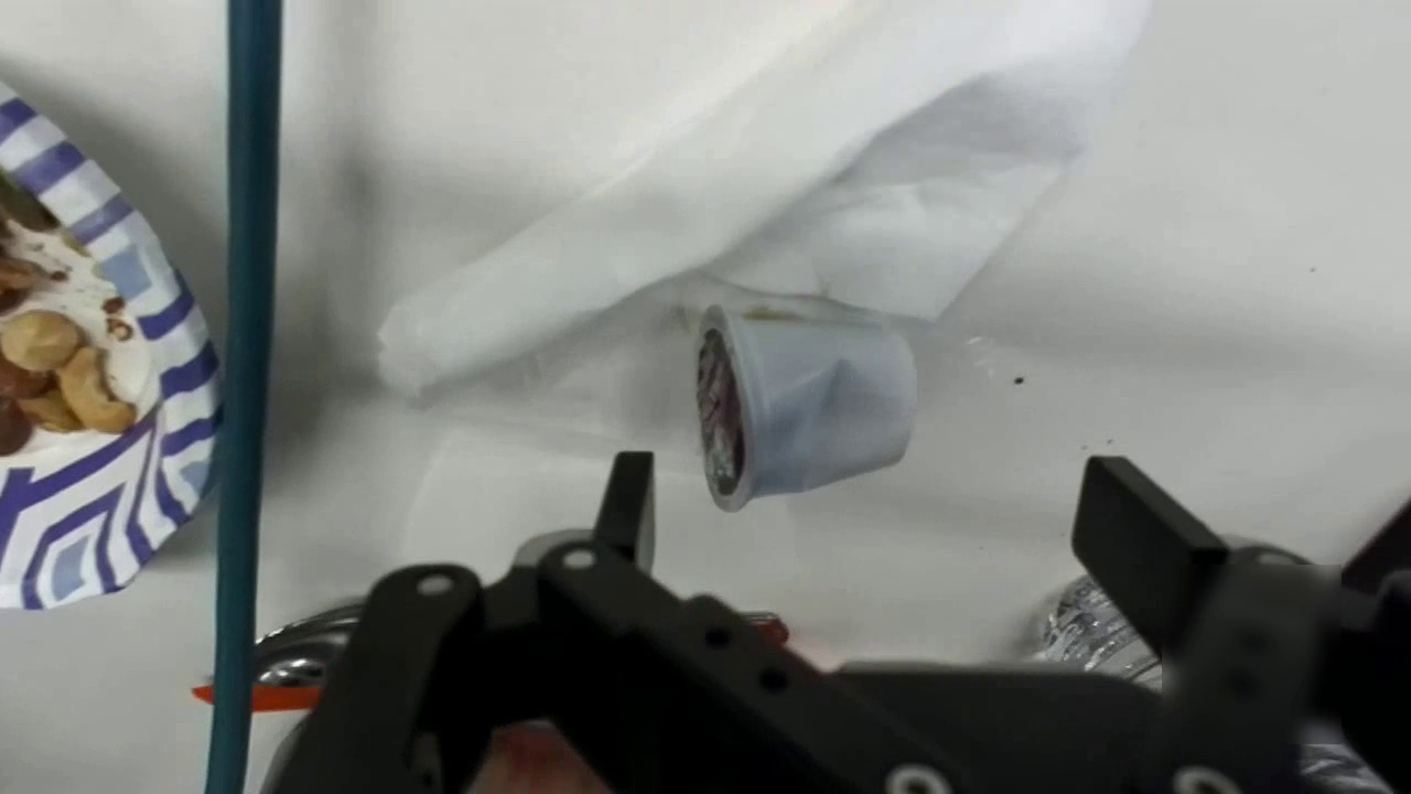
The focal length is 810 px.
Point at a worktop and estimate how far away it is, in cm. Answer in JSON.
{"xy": [1245, 211], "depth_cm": 20.9}
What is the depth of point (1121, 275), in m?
0.22
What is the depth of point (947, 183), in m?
0.17
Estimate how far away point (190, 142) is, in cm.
17.8
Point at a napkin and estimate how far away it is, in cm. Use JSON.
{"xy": [695, 220], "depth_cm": 16.3}
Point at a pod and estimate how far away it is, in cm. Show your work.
Pixel: (822, 403)
Endpoints: (806, 318), (806, 491)
Size in pixels = 491 - 318 = 173 px
Real size ≈ 4.1 cm
Distance = focal length * real size / size in pixels = 810 * 4.1 / 173 = 19.2 cm
